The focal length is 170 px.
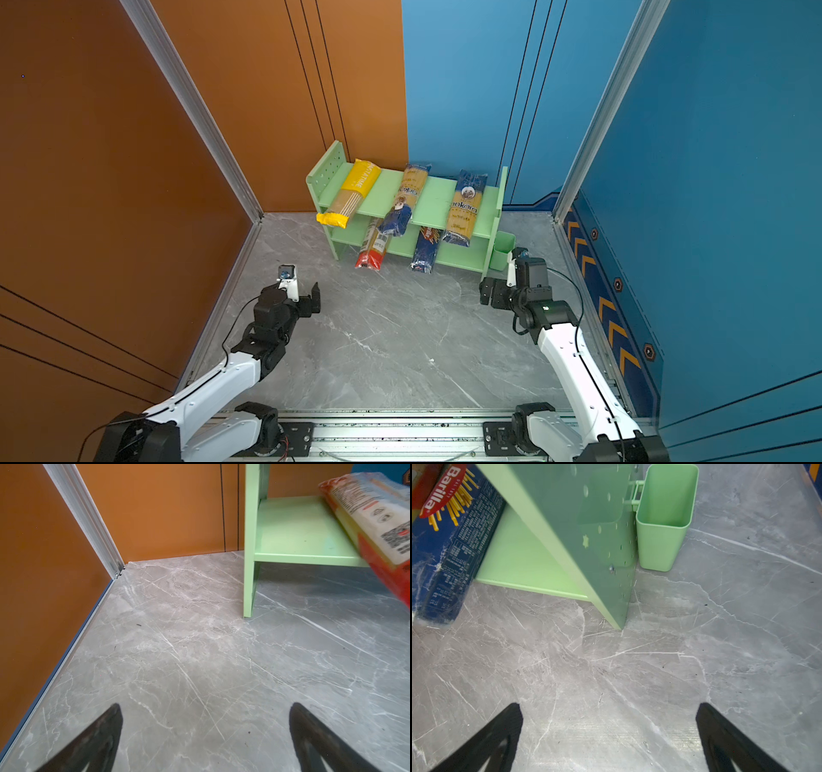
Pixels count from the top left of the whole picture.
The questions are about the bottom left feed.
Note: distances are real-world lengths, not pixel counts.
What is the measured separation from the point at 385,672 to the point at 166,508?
514mm

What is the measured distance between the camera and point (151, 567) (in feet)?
1.565

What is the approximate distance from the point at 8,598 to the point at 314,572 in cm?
55.1

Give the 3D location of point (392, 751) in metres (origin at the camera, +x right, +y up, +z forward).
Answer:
(0.193, -0.128, 0.178)

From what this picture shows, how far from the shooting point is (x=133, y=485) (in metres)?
0.406

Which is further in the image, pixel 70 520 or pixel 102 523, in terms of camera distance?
pixel 102 523

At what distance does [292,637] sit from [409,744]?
0.504 ft

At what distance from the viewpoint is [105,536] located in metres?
0.484

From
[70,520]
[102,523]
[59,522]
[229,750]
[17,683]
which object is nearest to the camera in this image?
[229,750]

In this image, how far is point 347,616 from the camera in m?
0.288

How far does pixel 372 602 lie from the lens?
0.979 feet

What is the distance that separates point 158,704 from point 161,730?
0.032 metres

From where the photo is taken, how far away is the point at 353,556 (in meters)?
0.186

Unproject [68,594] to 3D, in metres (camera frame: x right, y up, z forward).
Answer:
(-0.295, 0.047, 0.376)

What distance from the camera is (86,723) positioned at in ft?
0.793

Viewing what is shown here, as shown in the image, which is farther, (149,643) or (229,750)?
(149,643)

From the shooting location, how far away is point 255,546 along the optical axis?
0.687ft
